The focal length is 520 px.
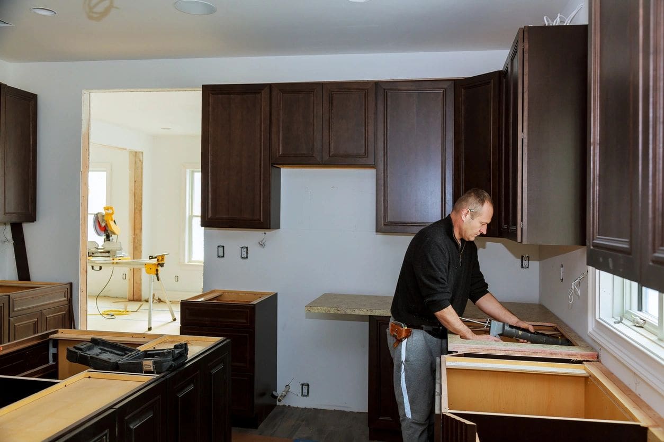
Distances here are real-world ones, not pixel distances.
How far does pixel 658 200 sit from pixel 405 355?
174cm

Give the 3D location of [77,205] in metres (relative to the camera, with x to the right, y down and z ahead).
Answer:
(-2.09, -0.12, 4.29)

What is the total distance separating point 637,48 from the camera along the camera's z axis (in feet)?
3.73

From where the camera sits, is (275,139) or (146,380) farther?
(275,139)

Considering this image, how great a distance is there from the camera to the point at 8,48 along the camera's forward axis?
12.9ft

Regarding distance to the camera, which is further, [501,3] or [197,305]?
[197,305]

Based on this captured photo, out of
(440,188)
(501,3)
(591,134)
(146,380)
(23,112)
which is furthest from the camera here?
(23,112)

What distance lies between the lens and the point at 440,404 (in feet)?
5.81

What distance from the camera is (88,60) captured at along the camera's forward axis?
4230mm

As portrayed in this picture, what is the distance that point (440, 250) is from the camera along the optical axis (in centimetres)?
252

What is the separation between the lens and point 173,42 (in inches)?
145

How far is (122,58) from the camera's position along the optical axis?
4.16m

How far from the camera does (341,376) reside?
13.0 feet

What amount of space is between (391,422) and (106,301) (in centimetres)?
637

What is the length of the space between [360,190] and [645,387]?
2476mm

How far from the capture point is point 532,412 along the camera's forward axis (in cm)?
216

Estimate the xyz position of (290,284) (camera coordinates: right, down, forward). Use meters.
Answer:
(-0.32, 0.49, 4.04)

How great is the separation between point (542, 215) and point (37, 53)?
389cm

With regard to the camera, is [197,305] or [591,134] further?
[197,305]

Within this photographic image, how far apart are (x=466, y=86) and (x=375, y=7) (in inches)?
31.8

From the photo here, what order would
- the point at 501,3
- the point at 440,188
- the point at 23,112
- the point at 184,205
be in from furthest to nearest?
the point at 184,205, the point at 23,112, the point at 440,188, the point at 501,3

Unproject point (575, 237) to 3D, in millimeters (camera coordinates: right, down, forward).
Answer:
(1061, 73, 2268)

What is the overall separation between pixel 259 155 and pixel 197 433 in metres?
2.00
